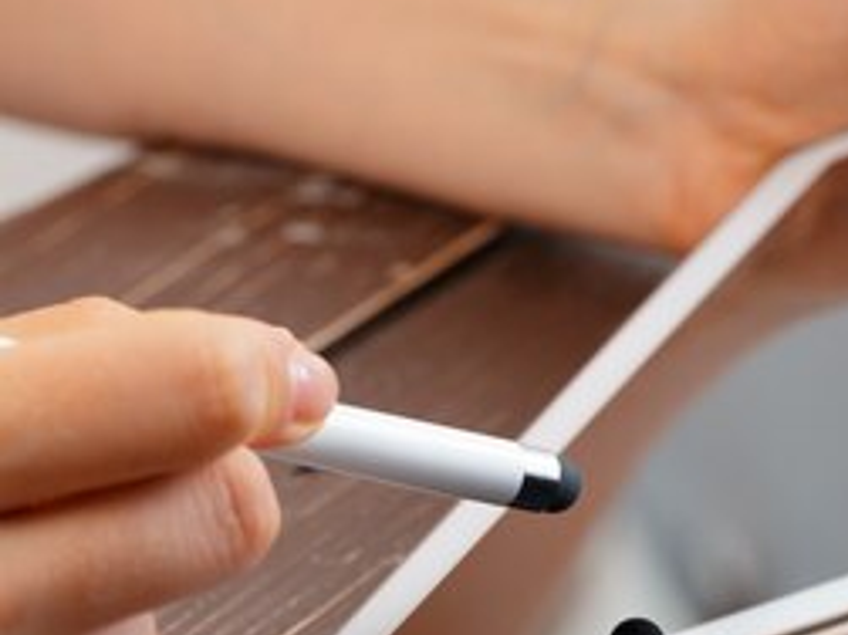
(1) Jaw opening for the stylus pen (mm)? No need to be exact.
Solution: Something like 9 mm.
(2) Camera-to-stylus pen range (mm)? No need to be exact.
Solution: About 663 mm.
